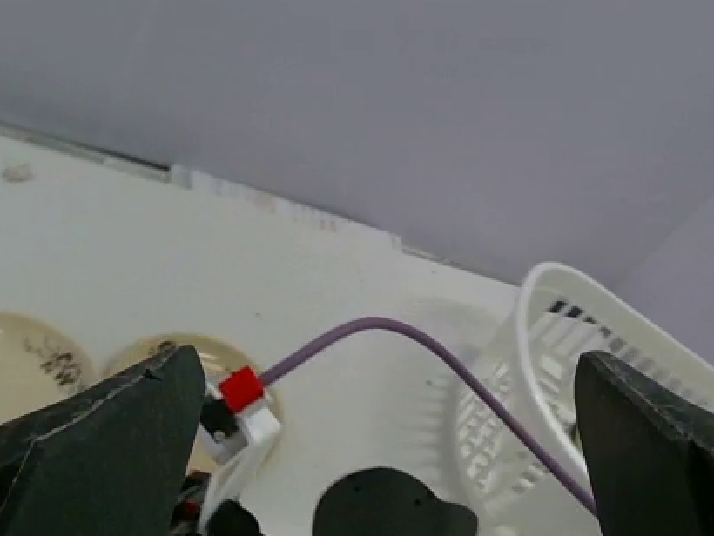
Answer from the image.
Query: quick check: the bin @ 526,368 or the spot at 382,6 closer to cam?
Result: The bin @ 526,368
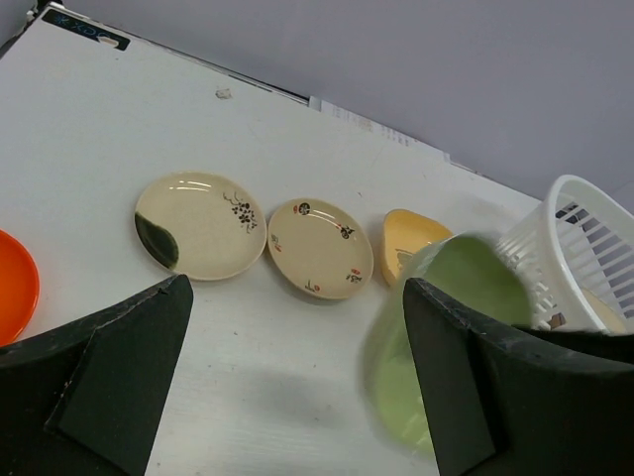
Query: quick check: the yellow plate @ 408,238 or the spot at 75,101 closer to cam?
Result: The spot at 75,101
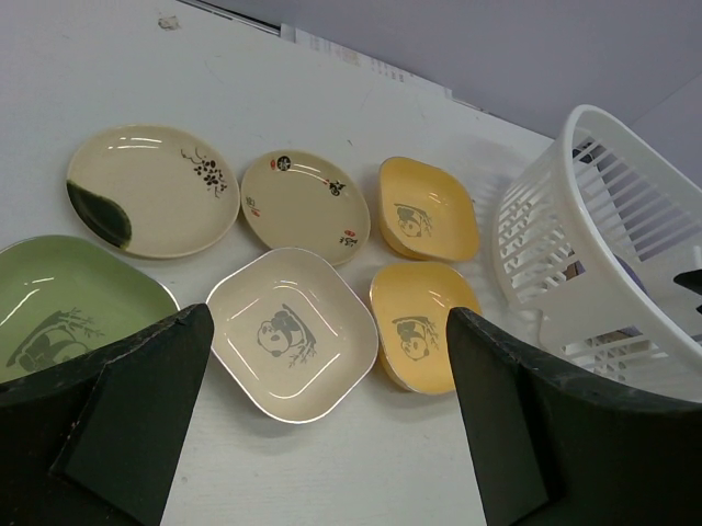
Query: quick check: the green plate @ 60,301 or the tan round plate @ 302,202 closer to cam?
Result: The green plate
